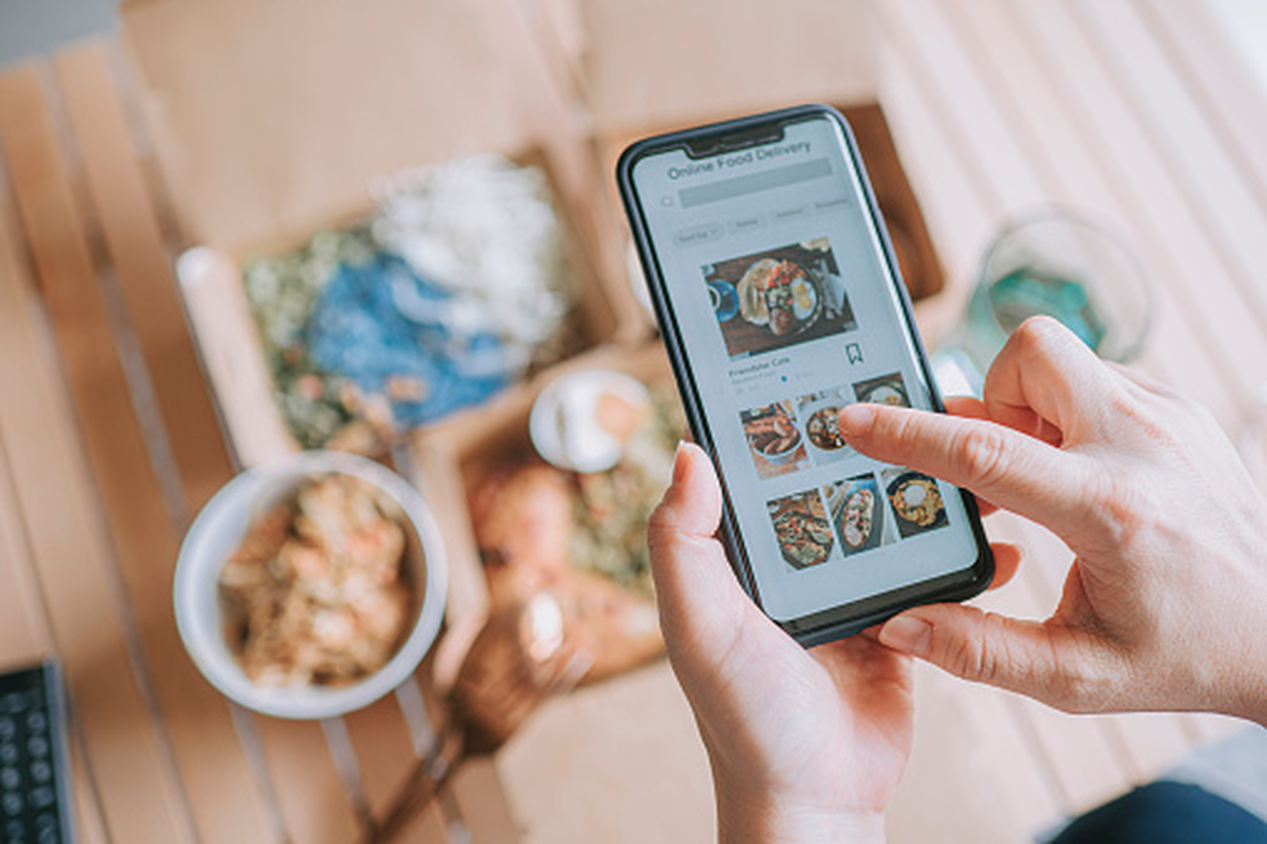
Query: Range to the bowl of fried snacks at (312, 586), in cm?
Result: 42.7 centimetres
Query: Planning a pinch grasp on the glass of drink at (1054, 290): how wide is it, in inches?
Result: 2.8 inches
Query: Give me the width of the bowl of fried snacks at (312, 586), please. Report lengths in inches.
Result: 4.5 inches
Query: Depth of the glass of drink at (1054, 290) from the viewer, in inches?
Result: 18.2 inches
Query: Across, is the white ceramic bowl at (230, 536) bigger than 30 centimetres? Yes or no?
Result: no
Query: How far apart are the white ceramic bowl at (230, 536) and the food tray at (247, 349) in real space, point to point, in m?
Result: 0.083 metres
